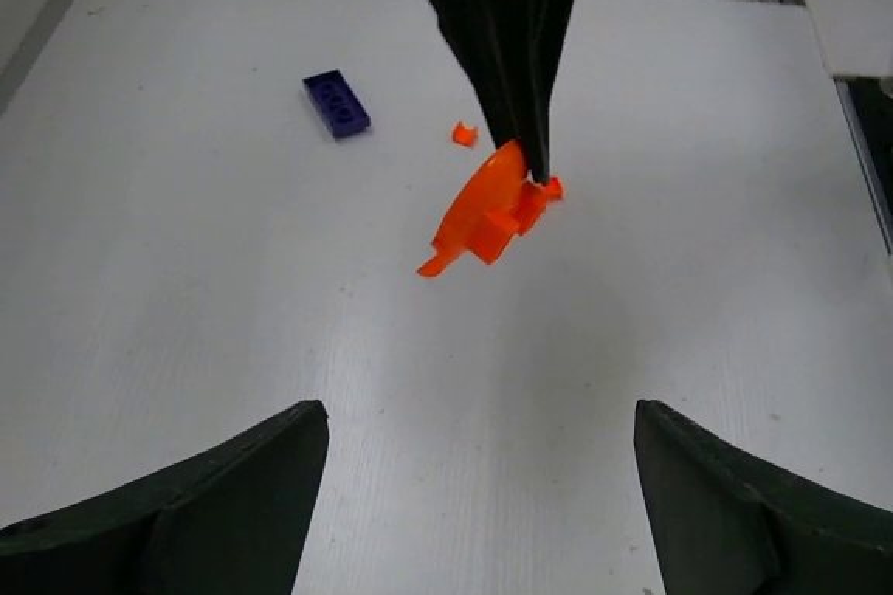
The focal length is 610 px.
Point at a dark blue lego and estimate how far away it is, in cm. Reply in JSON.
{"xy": [346, 118], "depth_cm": 47.8}
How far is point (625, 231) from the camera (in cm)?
45.7
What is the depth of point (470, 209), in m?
0.189
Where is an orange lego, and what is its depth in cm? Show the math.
Location: (501, 203)
Opposite edges: (429, 277), (526, 176)
Size in the image = √((526 − 429)² + (277 − 176)²) = 140 px
Real size ≈ 4.6 cm
Distance from the camera = focal length × real size / size in the image = 610 × 4.6 / 140 = 20.0 cm
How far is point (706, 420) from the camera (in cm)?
38.9
